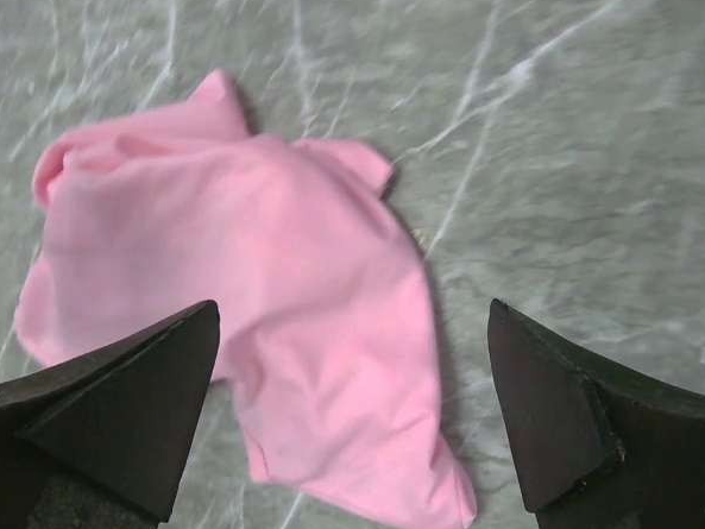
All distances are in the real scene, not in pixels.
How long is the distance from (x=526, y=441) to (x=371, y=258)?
6.54 inches

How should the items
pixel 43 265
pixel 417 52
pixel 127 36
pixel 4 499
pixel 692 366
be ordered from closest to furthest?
pixel 4 499
pixel 692 366
pixel 417 52
pixel 43 265
pixel 127 36

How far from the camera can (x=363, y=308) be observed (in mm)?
274

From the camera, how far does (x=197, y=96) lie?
13.11 inches

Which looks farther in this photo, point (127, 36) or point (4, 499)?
point (127, 36)

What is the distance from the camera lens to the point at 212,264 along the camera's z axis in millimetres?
276

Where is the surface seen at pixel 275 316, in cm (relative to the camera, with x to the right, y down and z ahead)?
(-4.3, 2.9, 26.2)

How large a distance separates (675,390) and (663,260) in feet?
0.669

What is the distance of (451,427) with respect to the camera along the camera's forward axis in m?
0.279

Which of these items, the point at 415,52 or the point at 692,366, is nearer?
the point at 692,366

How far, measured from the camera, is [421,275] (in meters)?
0.276

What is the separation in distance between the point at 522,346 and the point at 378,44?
0.841 ft

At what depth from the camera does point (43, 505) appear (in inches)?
2.90

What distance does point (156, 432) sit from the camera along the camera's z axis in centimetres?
10.9

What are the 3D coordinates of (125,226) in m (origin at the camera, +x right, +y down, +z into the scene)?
(-0.144, -0.024, 0.300)

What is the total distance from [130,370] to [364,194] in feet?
0.664

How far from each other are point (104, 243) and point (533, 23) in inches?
11.99

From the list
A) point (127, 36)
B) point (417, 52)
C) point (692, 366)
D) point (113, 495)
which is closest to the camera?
point (113, 495)

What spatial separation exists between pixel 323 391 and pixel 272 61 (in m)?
0.231

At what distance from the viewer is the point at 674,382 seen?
0.792 ft

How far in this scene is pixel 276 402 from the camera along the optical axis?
0.952 feet

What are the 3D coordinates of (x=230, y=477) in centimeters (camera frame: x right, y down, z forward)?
(-8.4, 14.7, 32.7)

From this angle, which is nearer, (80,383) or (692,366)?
(80,383)
